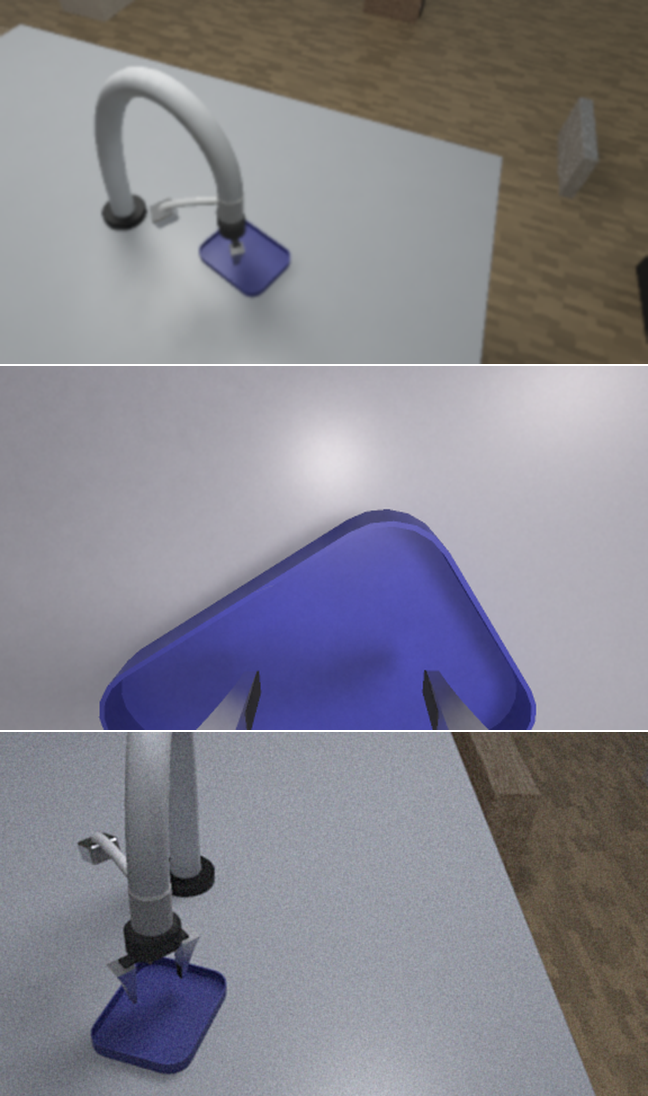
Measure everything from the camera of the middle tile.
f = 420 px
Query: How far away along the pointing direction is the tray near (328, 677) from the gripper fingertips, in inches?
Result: 0.8 inches
